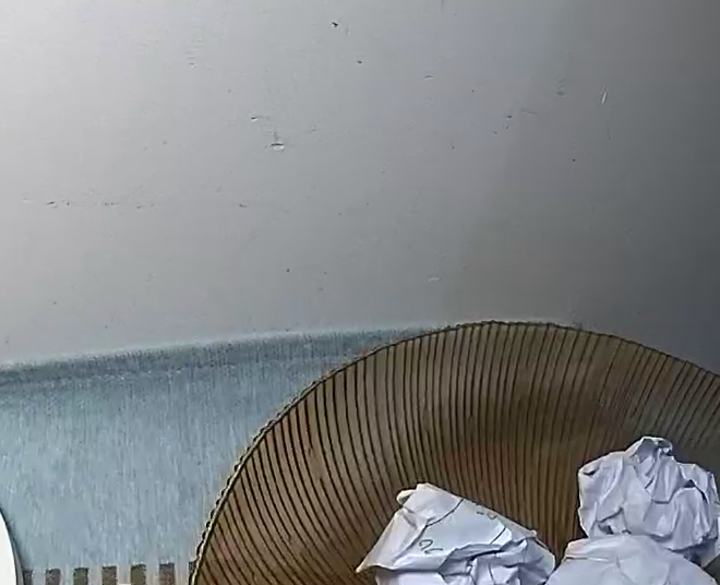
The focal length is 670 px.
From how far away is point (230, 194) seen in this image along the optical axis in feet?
0.774

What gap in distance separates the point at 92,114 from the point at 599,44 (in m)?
0.180

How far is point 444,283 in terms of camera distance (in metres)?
0.283

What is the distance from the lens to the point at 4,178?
20.7 cm

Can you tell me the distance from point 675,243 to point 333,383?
0.192 meters

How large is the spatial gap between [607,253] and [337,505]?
6.84 inches

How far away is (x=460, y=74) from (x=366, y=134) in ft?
0.130

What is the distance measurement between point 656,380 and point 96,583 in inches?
9.15

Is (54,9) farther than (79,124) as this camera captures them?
No

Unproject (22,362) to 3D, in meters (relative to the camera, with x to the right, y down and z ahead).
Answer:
(-0.140, 0.024, 0.252)

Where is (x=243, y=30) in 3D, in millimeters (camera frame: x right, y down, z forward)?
(-38, -85, 202)

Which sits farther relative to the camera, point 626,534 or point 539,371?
point 539,371

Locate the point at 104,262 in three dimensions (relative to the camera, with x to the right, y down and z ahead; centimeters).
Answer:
(-9.5, -1.4, 23.8)

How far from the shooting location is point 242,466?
0.169m

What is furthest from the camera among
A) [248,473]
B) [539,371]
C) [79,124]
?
[539,371]

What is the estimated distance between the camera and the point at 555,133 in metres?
0.250

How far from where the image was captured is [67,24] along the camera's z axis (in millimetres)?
185

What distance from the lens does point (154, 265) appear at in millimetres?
244

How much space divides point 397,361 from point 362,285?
0.189 feet

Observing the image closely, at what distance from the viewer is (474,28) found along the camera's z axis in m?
0.218

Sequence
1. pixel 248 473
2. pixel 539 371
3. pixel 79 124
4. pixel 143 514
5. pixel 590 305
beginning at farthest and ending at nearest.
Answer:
1. pixel 590 305
2. pixel 539 371
3. pixel 143 514
4. pixel 79 124
5. pixel 248 473

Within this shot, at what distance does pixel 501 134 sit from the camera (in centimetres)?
24.6

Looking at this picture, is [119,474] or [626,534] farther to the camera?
[119,474]
